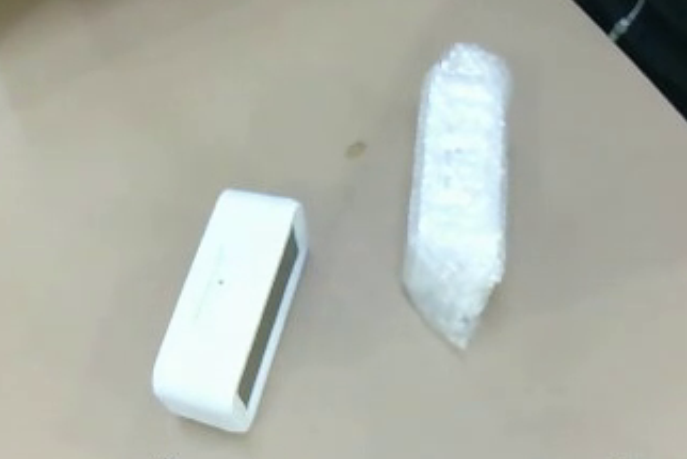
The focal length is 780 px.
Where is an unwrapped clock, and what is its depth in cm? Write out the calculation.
Position in the image: (229, 304)
Endpoints: (194, 422), (267, 194)
Span in pixels = sqrt((267 - 194)^2 + (422 - 194)^2) = 239 px
Actual span: about 13.8 cm
Distance = focal length * actual span / span in pixels = 780 * 13.8 / 239 = 45.0 cm
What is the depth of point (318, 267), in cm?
51.2
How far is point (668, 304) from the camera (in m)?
0.501
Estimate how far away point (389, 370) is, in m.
0.482
